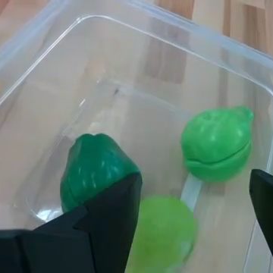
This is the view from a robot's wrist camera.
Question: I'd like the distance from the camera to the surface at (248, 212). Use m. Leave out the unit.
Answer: 0.174

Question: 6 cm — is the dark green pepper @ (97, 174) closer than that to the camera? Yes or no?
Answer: No.

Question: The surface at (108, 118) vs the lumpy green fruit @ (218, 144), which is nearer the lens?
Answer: lumpy green fruit @ (218, 144)

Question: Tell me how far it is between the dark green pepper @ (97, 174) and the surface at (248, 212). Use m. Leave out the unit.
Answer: 0.118

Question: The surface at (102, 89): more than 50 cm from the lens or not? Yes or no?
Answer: No.

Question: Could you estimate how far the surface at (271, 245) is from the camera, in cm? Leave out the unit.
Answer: 8.0

